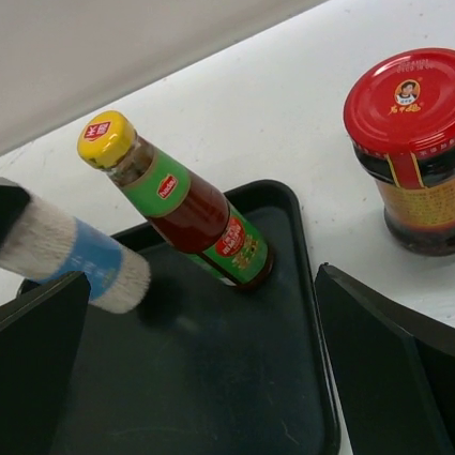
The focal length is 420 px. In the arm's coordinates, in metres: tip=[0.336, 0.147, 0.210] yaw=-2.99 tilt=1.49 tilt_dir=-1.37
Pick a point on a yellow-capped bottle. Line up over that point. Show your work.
Yellow-capped bottle: pixel (190, 213)
Where the gripper would land: (352, 388)
Gap right in the picture ~ -0.054 m
Gap up in the picture ~ 0.092 m
Picture right, in the arm's axes = (cos(yaw), sin(yaw)) = (cos(-2.99), sin(-2.99)) = (-0.989, -0.151)
Picture up, in the arm's axes = (-sin(yaw), cos(yaw)) = (0.151, -0.989)
Move = gap right * picture right + gap up * picture up = -0.054 * (-0.989, -0.151) + 0.092 * (0.151, -0.989) = (0.067, -0.083) m
New position = tip + move = (0.336, 0.147) + (0.067, -0.083) = (0.403, 0.064) m
Length of the move = sqrt(0.067**2 + (-0.083)**2) = 0.107 m
Lined up to begin with (within 0.02 m)? 0.107 >= 0.02, so no
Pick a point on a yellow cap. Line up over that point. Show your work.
Yellow cap: pixel (107, 138)
Where the gripper would land: (352, 388)
Gap right in the picture ~ -0.058 m
Gap up in the picture ~ 0.097 m
Picture right, in the arm's axes = (cos(yaw), sin(yaw)) = (cos(-2.99), sin(-2.99)) = (-0.989, -0.151)
Picture up, in the arm's axes = (-sin(yaw), cos(yaw)) = (0.151, -0.989)
Move = gap right * picture right + gap up * picture up = -0.058 * (-0.989, -0.151) + 0.097 * (0.151, -0.989) = (0.072, -0.087) m
New position = tip + move = (0.336, 0.147) + (0.072, -0.087) = (0.408, 0.060) m
Length of the move = sqrt(0.072**2 + (-0.087)**2) = 0.113 m
Lined up to begin with (within 0.02 m)? 0.113 >= 0.02, so no
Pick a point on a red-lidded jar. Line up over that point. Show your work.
Red-lidded jar: pixel (416, 115)
Where the gripper would land: (352, 388)
Gap right in the picture ~ 0.087 m
Gap up in the picture ~ 0.087 m
Picture right, in the arm's axes = (cos(yaw), sin(yaw)) = (cos(-2.99), sin(-2.99)) = (-0.989, -0.151)
Picture up, in the arm's axes = (-sin(yaw), cos(yaw)) = (0.151, -0.989)
Move = gap right * picture right + gap up * picture up = 0.087 * (-0.989, -0.151) + 0.087 * (0.151, -0.989) = (-0.073, -0.099) m
New position = tip + move = (0.336, 0.147) + (-0.073, -0.099) = (0.263, 0.048) m
Length of the move = sqrt((-0.073)**2 + (-0.099)**2) = 0.123 m
Lined up to begin with (within 0.02 m)? 0.123 >= 0.02, so no
